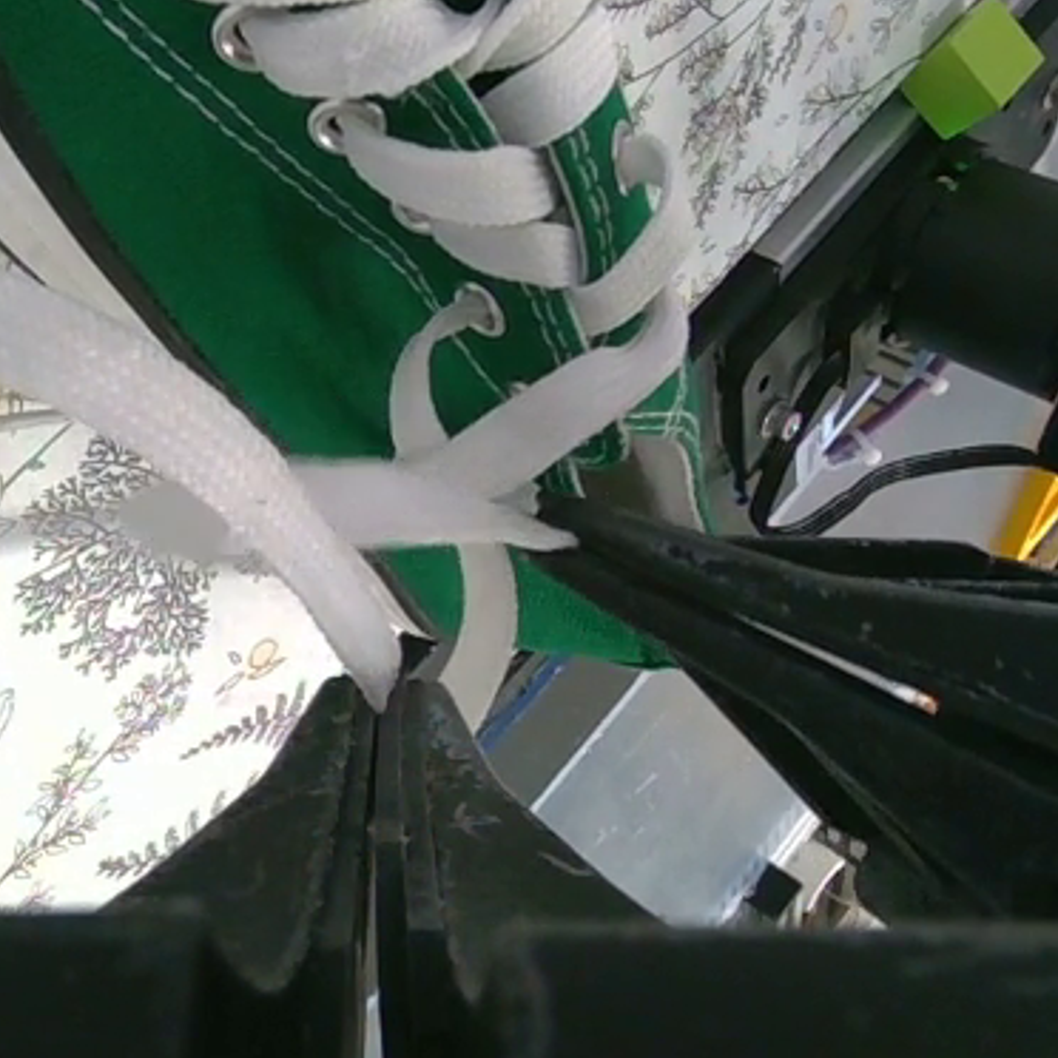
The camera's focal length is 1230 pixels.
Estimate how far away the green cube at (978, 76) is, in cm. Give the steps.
Physical size ≈ 2.7 cm
Edge pixels: (941, 40), (1006, 104)
Size in pixels = sqrt((1006 - 941)^2 + (104 - 40)^2) = 91 px
Depth = focal length * physical size / size in pixels = 1230 * 2.7 / 91 = 36.5 cm
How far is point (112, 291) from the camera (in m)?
0.160
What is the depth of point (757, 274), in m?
0.353
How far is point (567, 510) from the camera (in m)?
0.167
